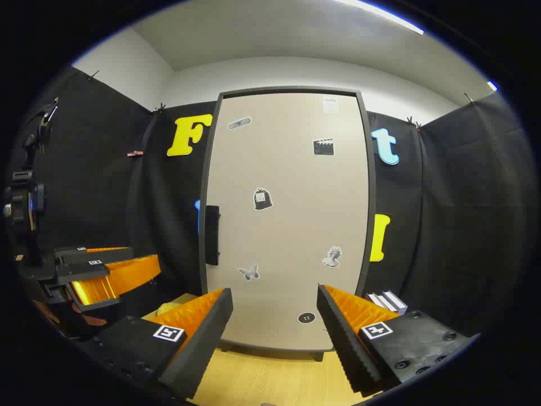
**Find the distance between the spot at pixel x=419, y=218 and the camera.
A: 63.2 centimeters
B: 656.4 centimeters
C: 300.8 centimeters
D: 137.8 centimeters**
A: 63.2 centimeters

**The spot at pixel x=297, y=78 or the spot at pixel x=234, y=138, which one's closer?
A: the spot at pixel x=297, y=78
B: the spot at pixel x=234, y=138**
B: the spot at pixel x=234, y=138

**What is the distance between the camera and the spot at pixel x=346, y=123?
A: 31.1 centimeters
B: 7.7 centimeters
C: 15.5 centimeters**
A: 31.1 centimeters

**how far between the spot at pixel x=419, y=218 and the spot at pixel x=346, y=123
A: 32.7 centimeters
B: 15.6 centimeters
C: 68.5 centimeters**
C: 68.5 centimeters

